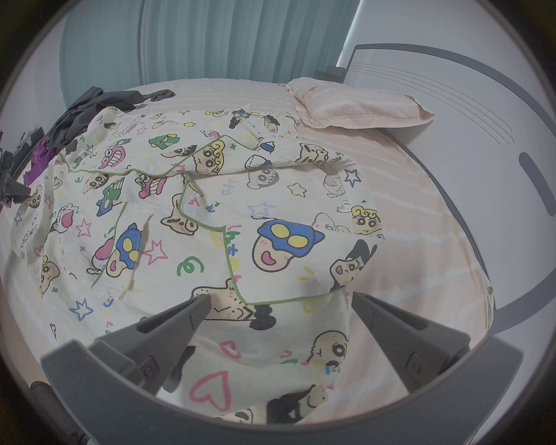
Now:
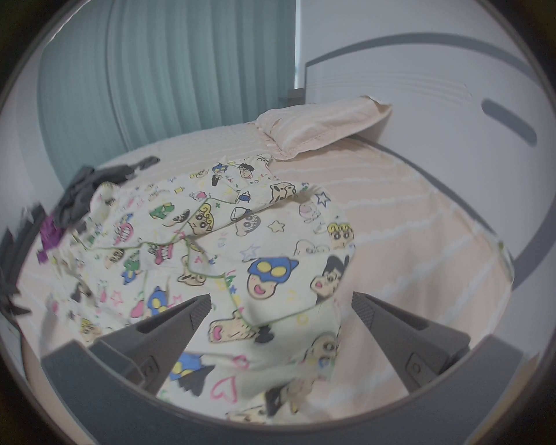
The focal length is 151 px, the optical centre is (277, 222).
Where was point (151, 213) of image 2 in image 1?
[151, 141]
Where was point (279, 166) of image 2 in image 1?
[306, 132]
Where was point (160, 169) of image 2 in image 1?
[173, 103]
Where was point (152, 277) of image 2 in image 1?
[130, 212]
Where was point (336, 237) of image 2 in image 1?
[360, 222]
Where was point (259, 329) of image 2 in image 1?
[256, 308]
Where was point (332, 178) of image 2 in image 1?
[359, 163]
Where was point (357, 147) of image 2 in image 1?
[386, 143]
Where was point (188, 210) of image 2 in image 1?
[194, 145]
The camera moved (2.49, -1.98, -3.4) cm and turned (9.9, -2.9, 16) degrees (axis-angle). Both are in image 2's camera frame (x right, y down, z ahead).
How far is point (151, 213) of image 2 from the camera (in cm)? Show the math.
Same point in image 1: (151, 141)
Lens distortion: too large to triangulate
Depth by eye: about 24.0 cm
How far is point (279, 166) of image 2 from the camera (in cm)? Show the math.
Same point in image 1: (306, 132)
Lens distortion: too large to triangulate
Depth by eye: about 36.5 cm
